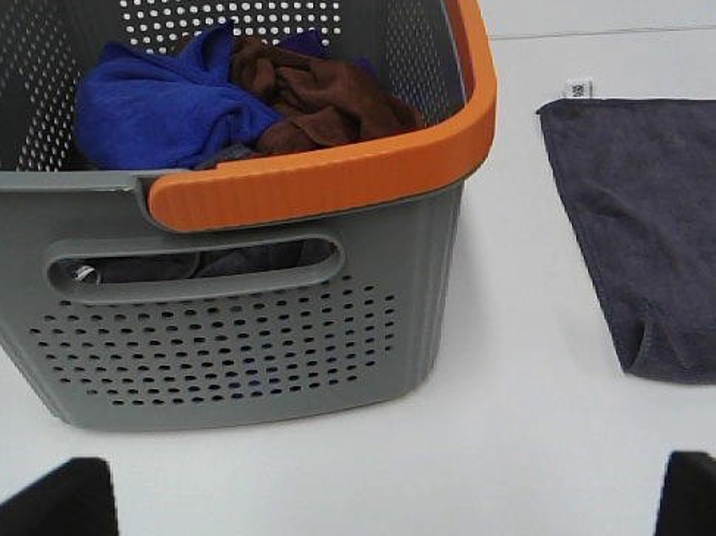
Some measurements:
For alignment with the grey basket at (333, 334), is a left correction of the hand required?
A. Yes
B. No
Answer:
A
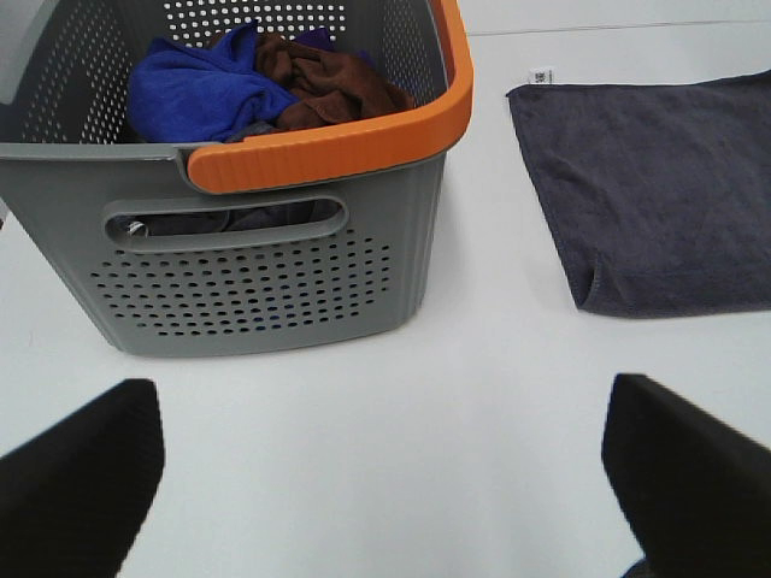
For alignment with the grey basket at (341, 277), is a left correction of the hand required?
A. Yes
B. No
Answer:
A
